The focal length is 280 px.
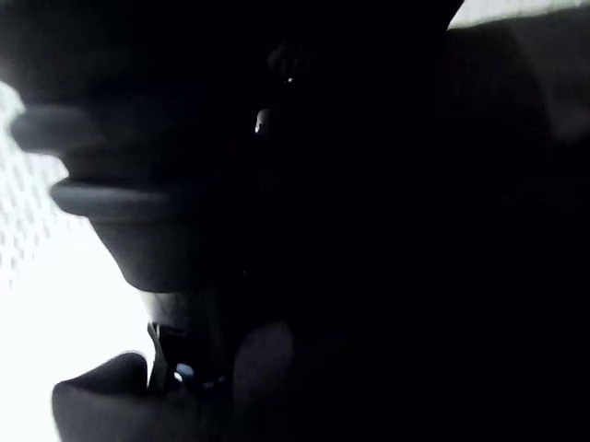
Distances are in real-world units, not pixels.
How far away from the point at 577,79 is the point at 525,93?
0.02m

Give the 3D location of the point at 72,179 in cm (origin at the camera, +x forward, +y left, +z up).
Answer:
(5.5, 4.3, 1.0)

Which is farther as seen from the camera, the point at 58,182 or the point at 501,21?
the point at 501,21

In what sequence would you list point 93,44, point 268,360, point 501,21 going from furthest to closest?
1. point 501,21
2. point 268,360
3. point 93,44

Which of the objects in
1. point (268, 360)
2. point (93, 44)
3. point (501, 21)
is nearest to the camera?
point (93, 44)

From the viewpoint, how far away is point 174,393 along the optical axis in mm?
66

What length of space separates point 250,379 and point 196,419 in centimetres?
1.4

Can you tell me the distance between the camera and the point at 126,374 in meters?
0.08

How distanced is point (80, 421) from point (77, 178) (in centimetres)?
5.8

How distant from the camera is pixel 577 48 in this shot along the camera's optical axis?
0.299 feet

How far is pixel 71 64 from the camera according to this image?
41 millimetres

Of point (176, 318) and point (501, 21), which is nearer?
point (176, 318)

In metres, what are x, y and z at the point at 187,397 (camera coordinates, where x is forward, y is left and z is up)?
(0.065, 0.023, -0.039)

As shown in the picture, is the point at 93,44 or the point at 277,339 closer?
the point at 93,44

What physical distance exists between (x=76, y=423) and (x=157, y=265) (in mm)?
46

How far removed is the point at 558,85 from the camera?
8.9cm

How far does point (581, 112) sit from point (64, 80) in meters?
0.14

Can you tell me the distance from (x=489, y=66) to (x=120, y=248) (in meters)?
0.12

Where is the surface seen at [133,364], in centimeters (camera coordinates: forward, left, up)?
(8.0, 4.5, -3.8)

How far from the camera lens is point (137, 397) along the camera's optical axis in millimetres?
66

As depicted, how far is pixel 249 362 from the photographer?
6.5 centimetres

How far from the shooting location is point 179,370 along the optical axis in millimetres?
71

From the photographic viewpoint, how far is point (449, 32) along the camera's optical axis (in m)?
0.09
